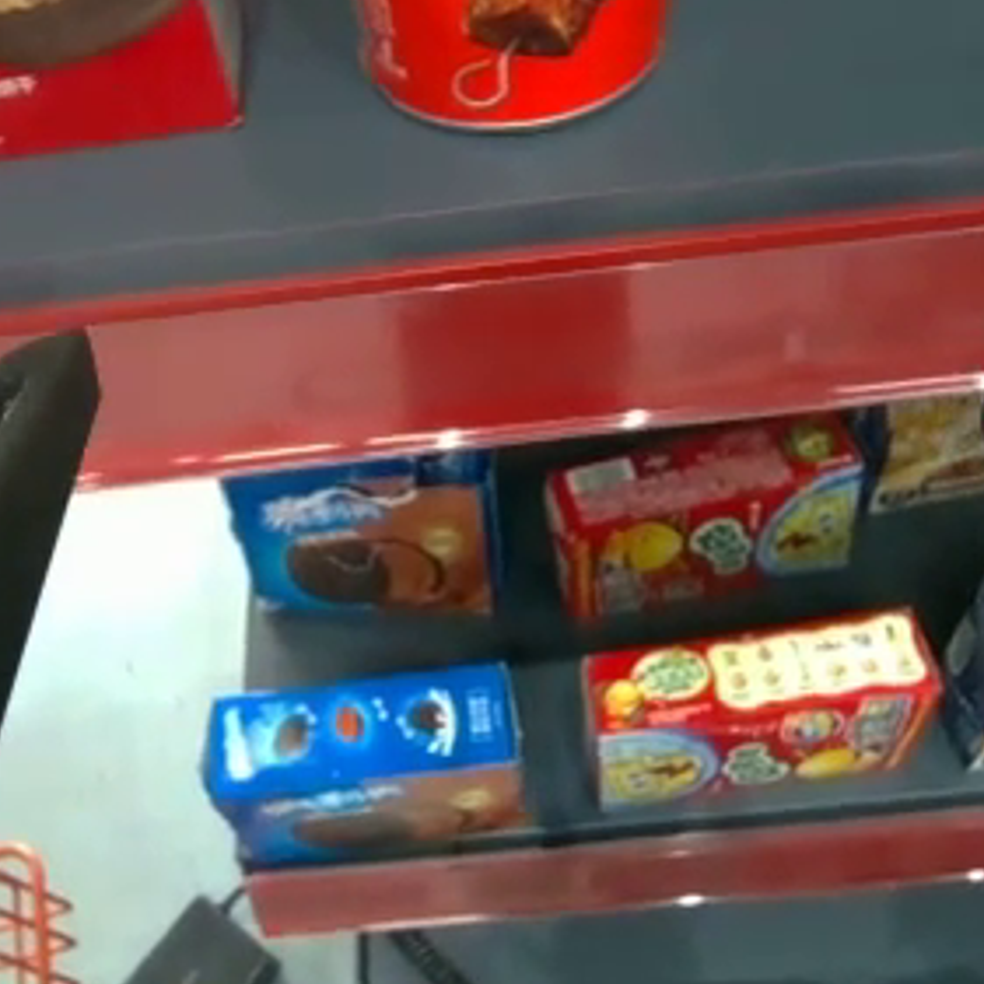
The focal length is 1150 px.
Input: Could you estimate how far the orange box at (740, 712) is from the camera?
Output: I'd say 501 mm.
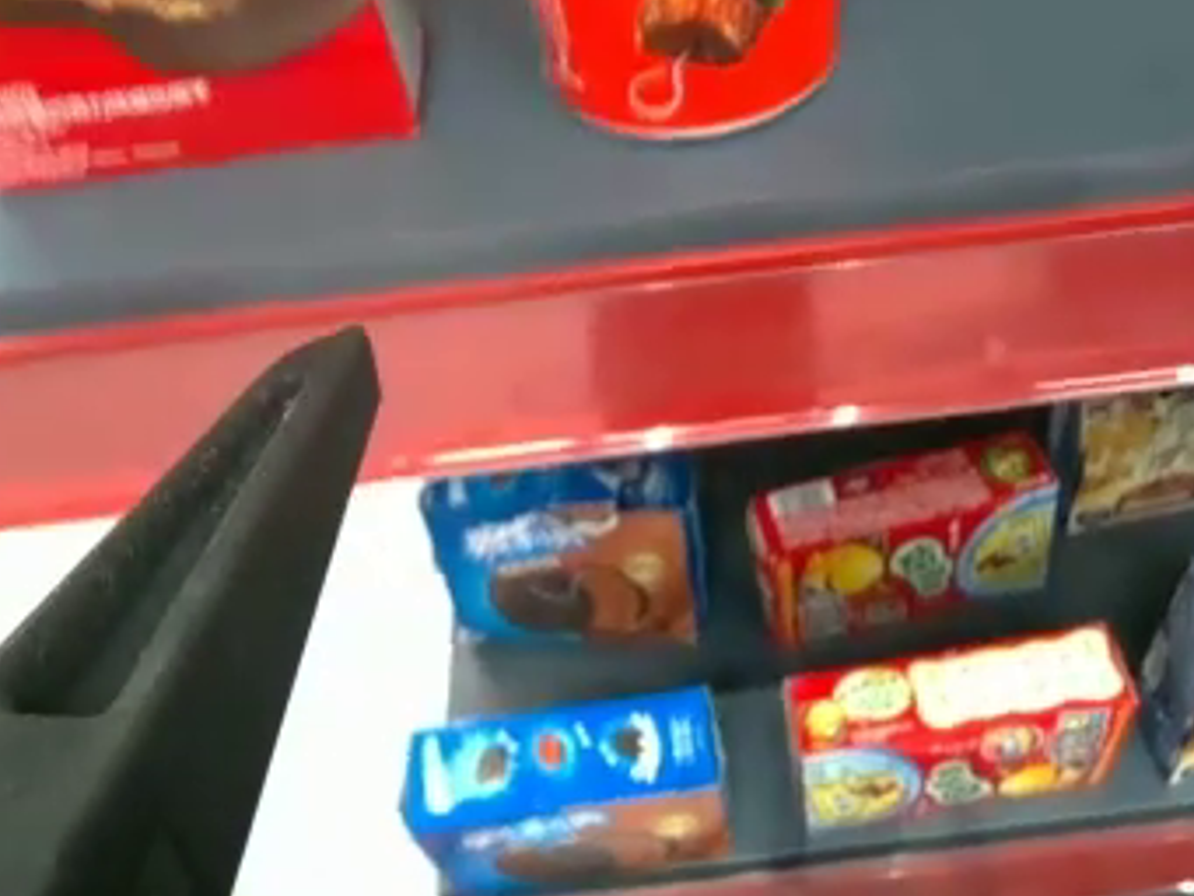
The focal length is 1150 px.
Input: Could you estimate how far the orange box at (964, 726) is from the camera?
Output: I'd say 502 mm.
